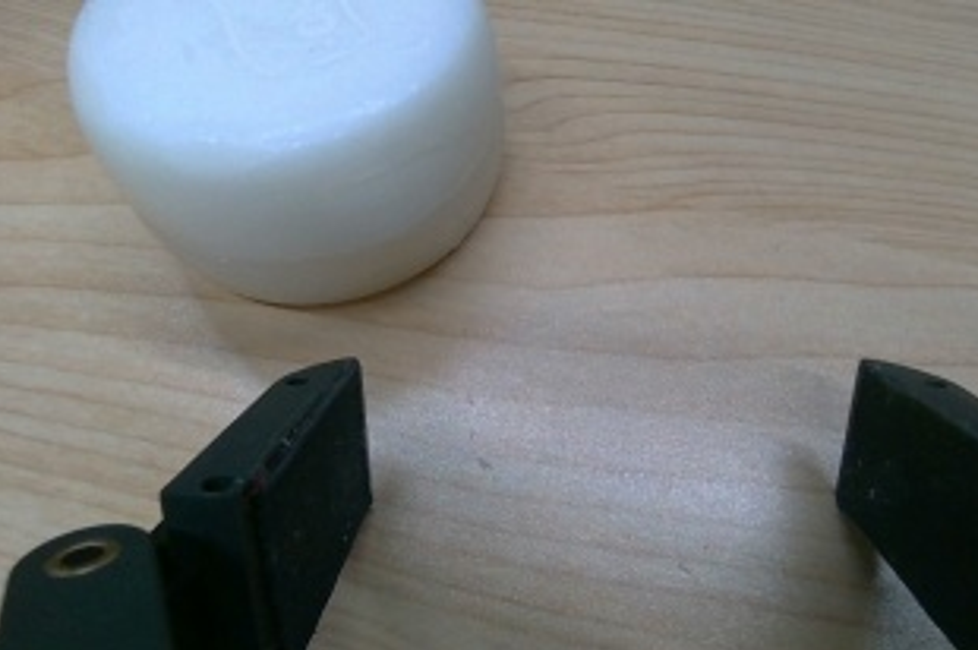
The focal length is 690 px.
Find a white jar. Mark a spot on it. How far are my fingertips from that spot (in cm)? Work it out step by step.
Where the fingertips would meet: at (602, 418), depth ≈ 11.2 cm
White jar: at (288, 140), depth ≈ 9.1 cm
Forward = object depth - fingertip depth = 9.1 - 11.2 = -2.1 cm
Right of the fingertips ≈ -4.3 cm
Down from the fingertips ≈ -3.8 cm
Total distance = √(forward² + right² + down²) = √((-2.1)² + (-4.3)² + (-3.8)²) = 6.1 cm
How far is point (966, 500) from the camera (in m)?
0.069
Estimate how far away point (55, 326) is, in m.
0.119
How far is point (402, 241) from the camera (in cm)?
10.7
